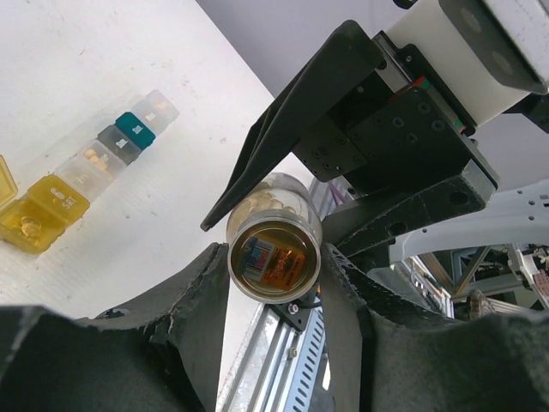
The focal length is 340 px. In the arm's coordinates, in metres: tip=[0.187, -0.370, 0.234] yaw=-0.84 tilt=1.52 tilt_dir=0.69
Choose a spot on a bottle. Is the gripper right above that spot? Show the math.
Bottle: at (273, 227)
Where the gripper would land: (275, 250)
Error right in the picture ~ -0.009 m
Error up in the picture ~ 0.004 m
Picture right, in the arm's axes = (cos(yaw), sin(yaw)) = (cos(-0.84), sin(-0.84)) = (0.667, -0.745)
Picture up, in the arm's axes = (-sin(yaw), cos(yaw)) = (0.745, 0.667)
Move = error right * picture right + error up * picture up = -0.009 * (0.667, -0.745) + 0.004 * (0.745, 0.667) = (-0.003, 0.009) m
Goal = tip + move = (0.187, -0.370) + (-0.003, 0.009) = (0.184, -0.361) m
Length of the move = sqrt((-0.003)**2 + 0.009**2) = 0.009 m
Lined up (within 0.02 m)? 0.009 < 0.02, so yes
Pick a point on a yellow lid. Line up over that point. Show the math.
Yellow lid: at (9, 188)
Where the gripper would land: (275, 250)
Error right in the picture ~ -0.101 m
Error up in the picture ~ 0.081 m
Picture right, in the arm's axes = (cos(yaw), sin(yaw)) = (cos(-0.84), sin(-0.84)) = (0.667, -0.745)
Picture up, in the arm's axes = (-sin(yaw), cos(yaw)) = (0.745, 0.667)
Move = error right * picture right + error up * picture up = -0.101 * (0.667, -0.745) + 0.081 * (0.745, 0.667) = (-0.007, 0.129) m
Goal = tip + move = (0.187, -0.370) + (-0.007, 0.129) = (0.180, -0.241) m
Length of the move = sqrt((-0.007)**2 + 0.129**2) = 0.129 m
Lined up already (within 0.02 m)? 0.129 >= 0.02, so no
